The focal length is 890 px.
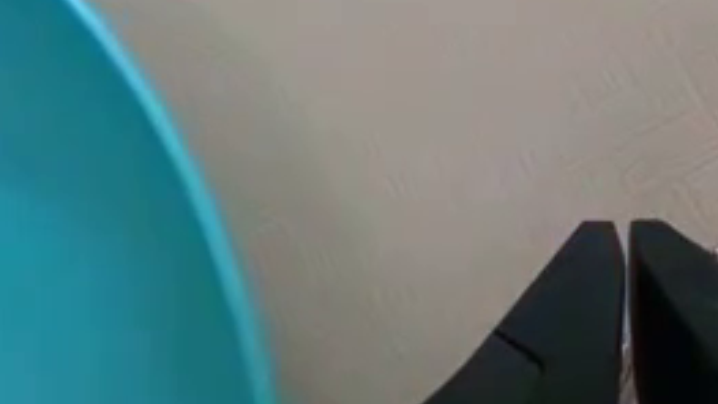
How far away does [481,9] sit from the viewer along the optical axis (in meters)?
0.149

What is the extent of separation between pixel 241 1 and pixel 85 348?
6.4 cm

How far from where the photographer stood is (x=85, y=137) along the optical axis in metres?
0.162

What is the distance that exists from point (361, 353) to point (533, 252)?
0.032 meters

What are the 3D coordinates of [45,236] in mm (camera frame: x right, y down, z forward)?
(-51, 5, 166)

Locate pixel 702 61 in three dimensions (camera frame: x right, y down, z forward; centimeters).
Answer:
(5.5, -2.2, 13.4)

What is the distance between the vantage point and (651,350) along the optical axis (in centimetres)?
8.9

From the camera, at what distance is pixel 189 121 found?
0.551ft

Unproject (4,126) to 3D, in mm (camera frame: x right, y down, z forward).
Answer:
(-60, -14, 171)

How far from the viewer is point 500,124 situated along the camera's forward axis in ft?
0.478

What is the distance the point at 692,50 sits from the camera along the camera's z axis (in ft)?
0.442

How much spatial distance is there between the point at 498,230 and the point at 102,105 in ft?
0.230

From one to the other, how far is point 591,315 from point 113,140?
10.4 cm

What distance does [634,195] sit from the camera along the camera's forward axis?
136 mm

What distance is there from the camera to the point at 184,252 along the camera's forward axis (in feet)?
0.501

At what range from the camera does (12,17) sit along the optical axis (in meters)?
0.168

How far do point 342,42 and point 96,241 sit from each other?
0.172 feet

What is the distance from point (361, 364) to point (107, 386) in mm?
41
